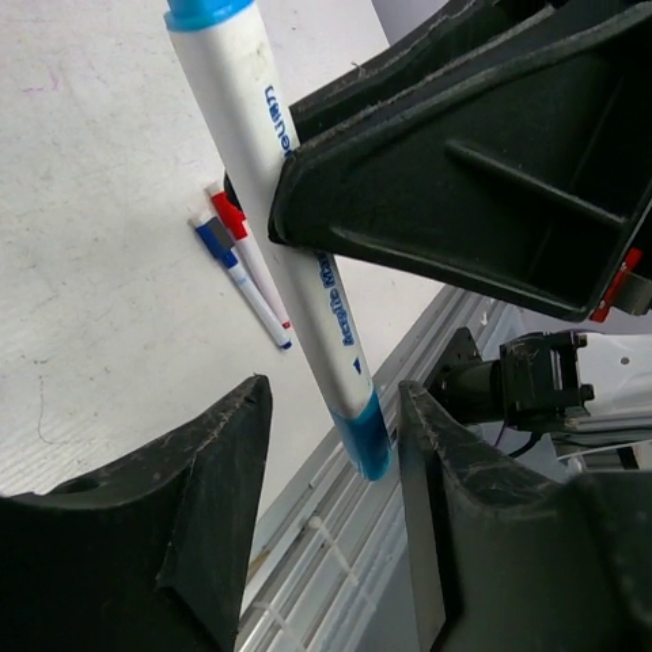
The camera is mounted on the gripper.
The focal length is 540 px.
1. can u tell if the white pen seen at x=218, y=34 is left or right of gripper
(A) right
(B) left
(B) left
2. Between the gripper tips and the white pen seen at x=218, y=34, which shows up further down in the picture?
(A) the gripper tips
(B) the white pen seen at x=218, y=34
(A) the gripper tips
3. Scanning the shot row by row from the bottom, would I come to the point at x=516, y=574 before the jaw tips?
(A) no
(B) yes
(B) yes
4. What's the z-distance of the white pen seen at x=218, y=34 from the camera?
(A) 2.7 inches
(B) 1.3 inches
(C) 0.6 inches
(A) 2.7 inches
